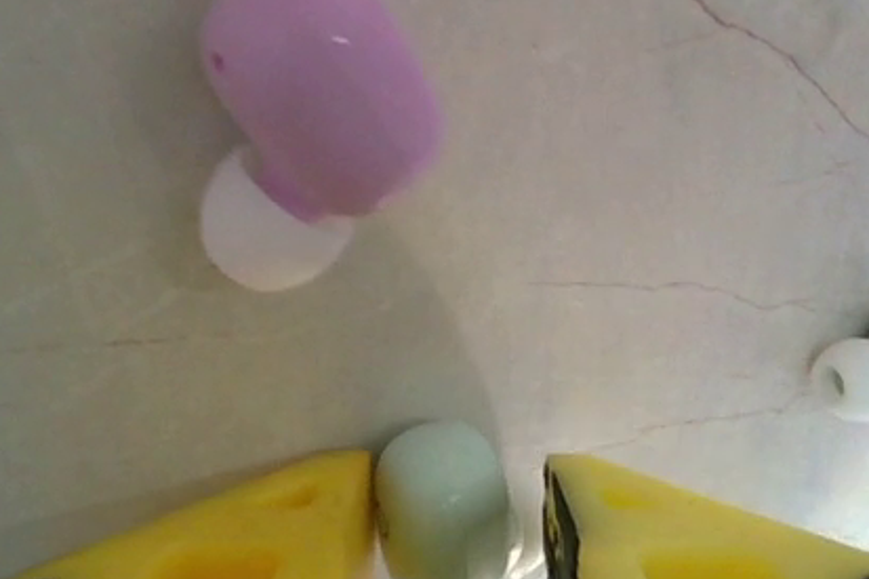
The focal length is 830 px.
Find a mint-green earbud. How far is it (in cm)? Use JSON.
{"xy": [440, 512], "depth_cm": 8.4}
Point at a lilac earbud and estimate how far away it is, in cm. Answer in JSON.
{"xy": [320, 108], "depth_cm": 5.9}
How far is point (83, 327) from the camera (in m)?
0.07
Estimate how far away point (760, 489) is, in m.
0.14
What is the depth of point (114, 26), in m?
0.06
